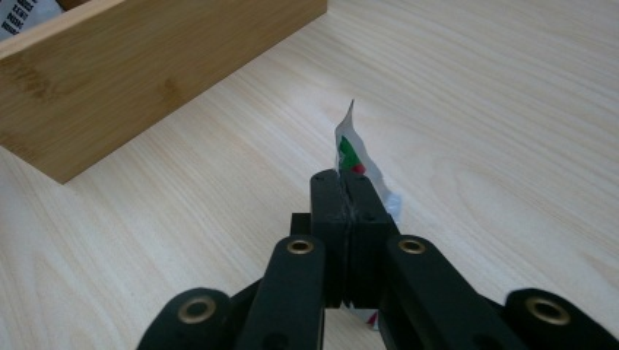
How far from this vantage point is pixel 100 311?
0.150m

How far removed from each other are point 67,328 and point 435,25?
303 mm

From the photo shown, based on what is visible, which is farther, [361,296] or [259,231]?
[259,231]

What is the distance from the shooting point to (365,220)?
7.8cm

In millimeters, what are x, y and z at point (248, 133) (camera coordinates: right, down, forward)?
(-38, -26, 202)

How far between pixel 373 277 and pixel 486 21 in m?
0.257

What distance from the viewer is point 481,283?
0.491ft

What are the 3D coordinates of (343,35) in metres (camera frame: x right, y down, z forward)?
(0.027, -0.108, 0.247)

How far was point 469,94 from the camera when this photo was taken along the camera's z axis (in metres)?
0.211

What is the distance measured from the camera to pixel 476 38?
0.239m

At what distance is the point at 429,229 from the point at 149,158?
6.61 inches

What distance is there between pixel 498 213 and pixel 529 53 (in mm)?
138

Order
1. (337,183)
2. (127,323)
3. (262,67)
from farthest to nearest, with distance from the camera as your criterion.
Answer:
1. (262,67)
2. (127,323)
3. (337,183)

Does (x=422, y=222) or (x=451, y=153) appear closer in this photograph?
(x=422, y=222)

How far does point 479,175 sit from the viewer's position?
179mm

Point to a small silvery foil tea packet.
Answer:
[355,155]

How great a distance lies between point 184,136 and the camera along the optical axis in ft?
0.664

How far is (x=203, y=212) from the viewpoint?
17.5 cm
